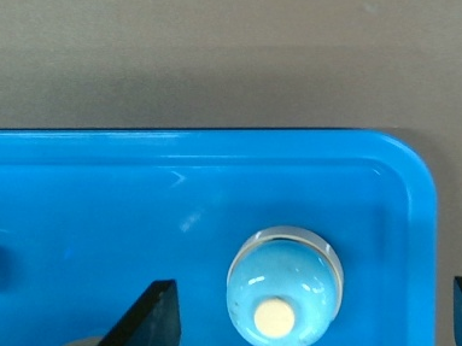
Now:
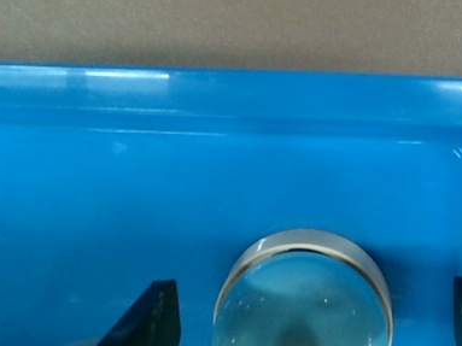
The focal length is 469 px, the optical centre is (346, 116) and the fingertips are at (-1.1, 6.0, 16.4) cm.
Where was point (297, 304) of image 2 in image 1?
[277, 273]
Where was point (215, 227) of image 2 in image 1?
[226, 225]
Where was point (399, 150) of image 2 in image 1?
[338, 172]
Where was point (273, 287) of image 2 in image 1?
[262, 263]
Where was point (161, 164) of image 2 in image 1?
[185, 186]
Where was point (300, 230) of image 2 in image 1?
[281, 227]
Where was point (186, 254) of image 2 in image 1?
[208, 243]
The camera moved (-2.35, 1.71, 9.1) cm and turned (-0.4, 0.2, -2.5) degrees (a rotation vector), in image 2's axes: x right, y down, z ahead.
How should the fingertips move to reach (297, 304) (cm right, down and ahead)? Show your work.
Same point in image 1: (277, 273)
Lens distortion: small
Corrected for the turn = (277, 273) rotated by (0.4, -0.2, 2.5) degrees = (269, 266)
Parallax in y = 266 - 304 = -38 px
Pixels from centre = 266 - 116 = 150 px
Depth = (focal length * move down - pixels from centre * move ahead) / parallax = (469 * 1.71 - 150 * 9.1) / (-38) = (801.99 - 1365) / (-38) = -563.01 / (-38) = 14.8 cm
Right of the camera = (x - centre x) * depth / focal length = (297 - 346) * 14.8 / 469 = -1.5 cm
Down from the camera = (y - centre y) * depth / focal length = (304 - 116) * 14.8 / 469 = 5.9 cm
From the fingertips = (right, down, depth) - fingertips = (-1.5, 5.9, 14.8) - (-1.1, 6.0, 16.4) = (-0.4, -0.1, -1.6) cm
Between the fingers? yes
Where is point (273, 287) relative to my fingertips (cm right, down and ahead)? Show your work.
Same point in image 1: (262, 263)
Lens distortion: small
Corrected for the turn = (262, 263) rotated by (0.4, -0.2, 2.5) degrees = (254, 256)
Parallax in y = 256 - 287 = -31 px
Pixels from centre = 256 - 116 = 140 px
Depth = (focal length * move down - pixels from centre * move ahead) / parallax = (469 * 1.71 - 140 * 9.1) / (-31) = (801.99 - 1274) / (-31) = -472.01 / (-31) = 15.2 cm
Right of the camera = (x - centre x) * depth / focal length = (273 - 346) * 15.2 / 469 = -2.4 cm
Down from the camera = (y - centre y) * depth / focal length = (287 - 116) * 15.2 / 469 = 5.5 cm
From the fingertips = (right, down, depth) - fingertips = (-2.4, 5.5, 15.2) - (-1.1, 6.0, 16.4) = (-1.3, -0.5, -1.2) cm
Between the fingers? yes
